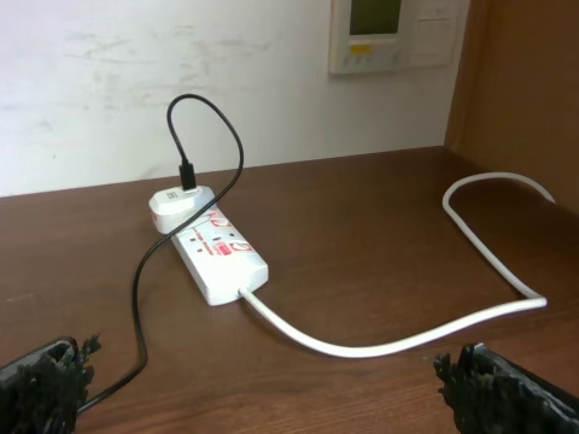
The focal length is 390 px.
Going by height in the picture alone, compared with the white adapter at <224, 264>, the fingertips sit lower.
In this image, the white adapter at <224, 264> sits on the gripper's left.
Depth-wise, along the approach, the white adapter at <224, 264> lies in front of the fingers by 24.7 centimetres.
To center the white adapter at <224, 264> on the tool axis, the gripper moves 4.6 centimetres to the left and 12.5 centimetres down.
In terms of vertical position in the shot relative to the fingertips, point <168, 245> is further up.
